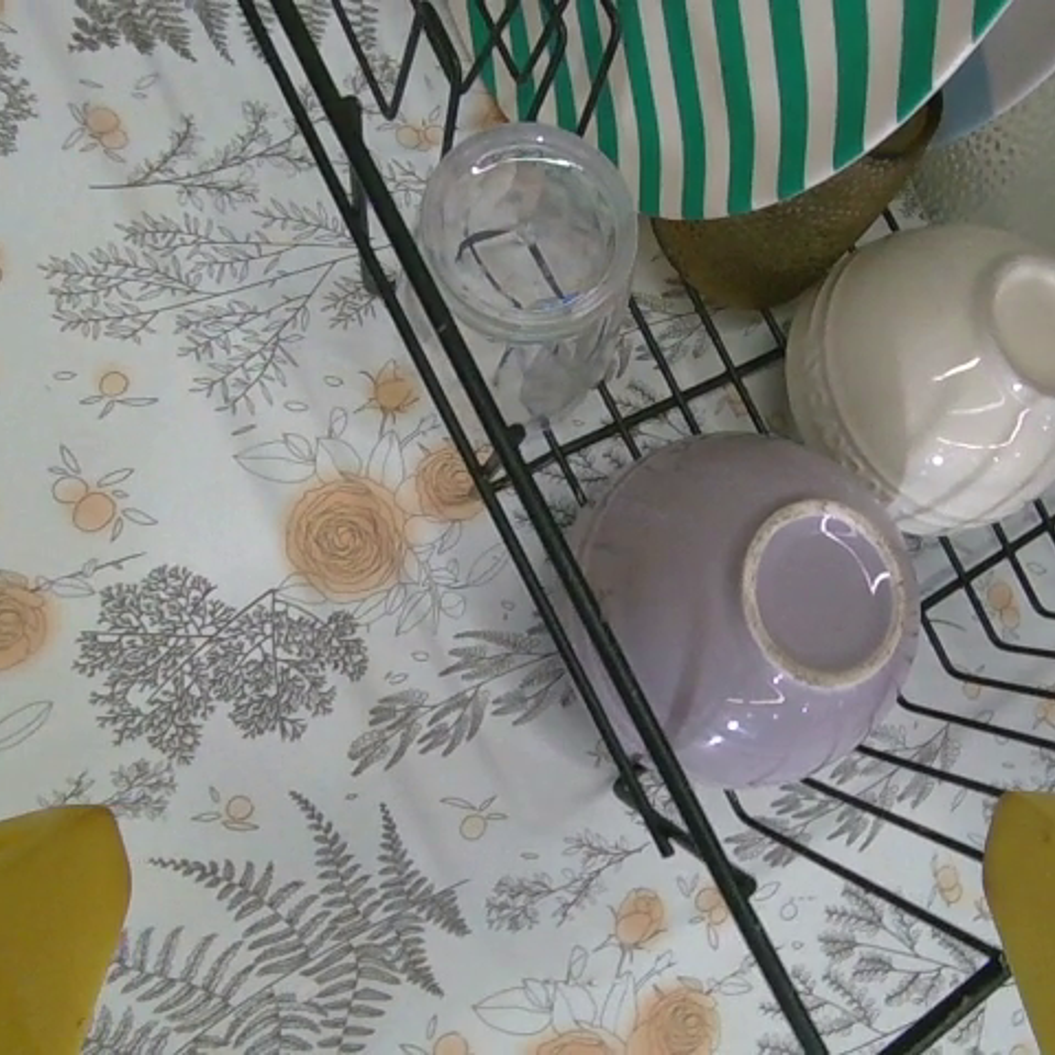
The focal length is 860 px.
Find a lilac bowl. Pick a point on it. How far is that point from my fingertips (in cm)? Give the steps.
Where the fingertips would meet: pixel (551, 842), depth ≈ 9.4 cm
Lilac bowl: pixel (743, 565), depth ≈ 22.3 cm
Forward = object depth − fingertip depth = 22.3 − 9.4 = 12.9 cm
Right of the fingertips ≈ 5.3 cm
Down from the fingertips ≈ -2.5 cm
Distance = √(forward² + right² + down²) = √(12.9² + 5.3² + (-2.5)²) = 14.2 cm
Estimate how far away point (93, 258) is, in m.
0.28
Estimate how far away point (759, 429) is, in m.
0.33
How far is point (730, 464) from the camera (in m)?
0.24
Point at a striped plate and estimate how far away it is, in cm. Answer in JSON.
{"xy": [735, 104], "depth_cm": 25.2}
